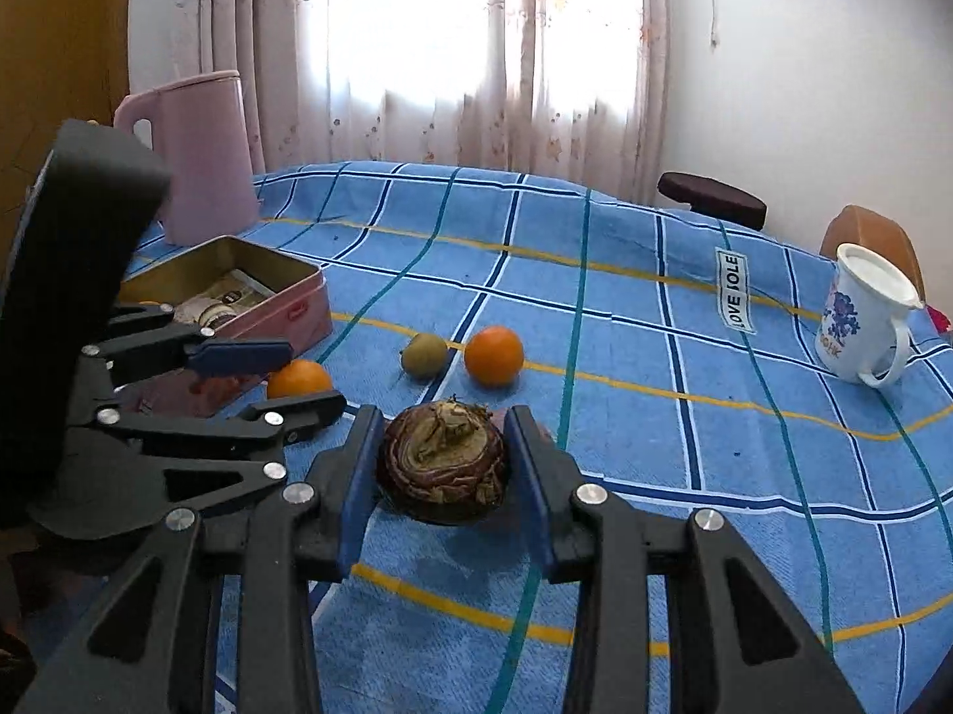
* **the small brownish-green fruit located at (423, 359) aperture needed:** 1.0 inches
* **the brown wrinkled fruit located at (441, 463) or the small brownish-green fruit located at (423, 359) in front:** the brown wrinkled fruit
